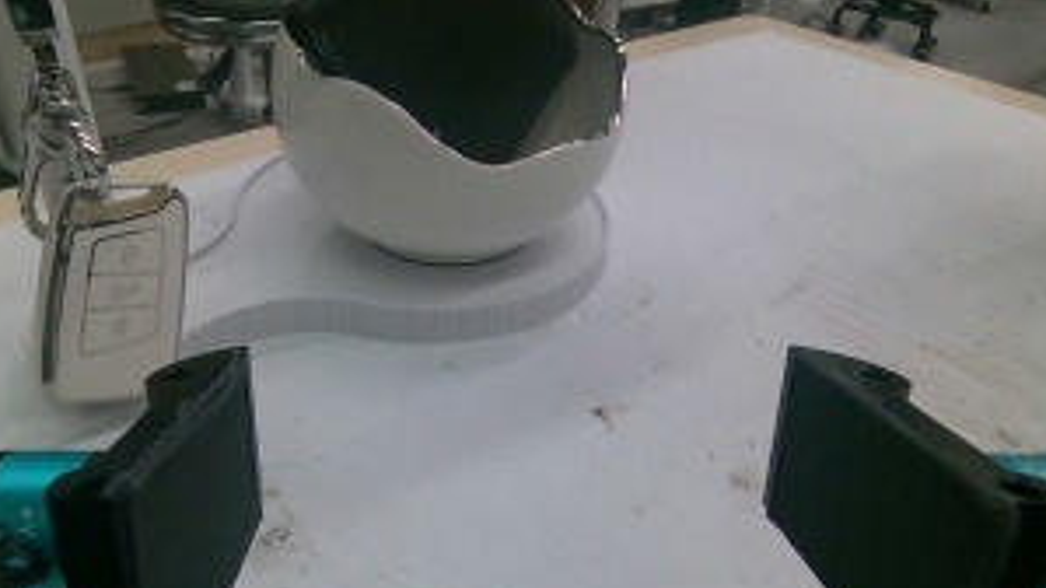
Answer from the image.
Input: which direction does the bowl at pixel [449, 92] need to be dragged to reach the fob, right or left?
Output: left
Input: From what you can see on screen, is the fob up or down from the bowl at pixel [449, 92]?
Output: down
